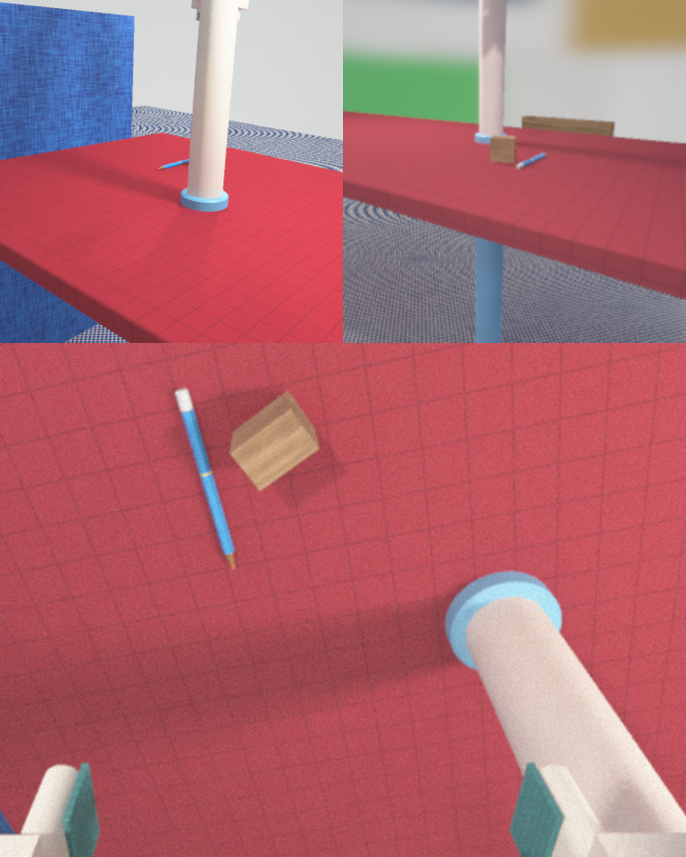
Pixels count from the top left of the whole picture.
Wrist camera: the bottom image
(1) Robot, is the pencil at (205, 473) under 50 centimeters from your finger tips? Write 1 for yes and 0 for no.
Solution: 1
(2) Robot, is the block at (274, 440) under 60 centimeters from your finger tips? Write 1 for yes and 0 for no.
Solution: 1
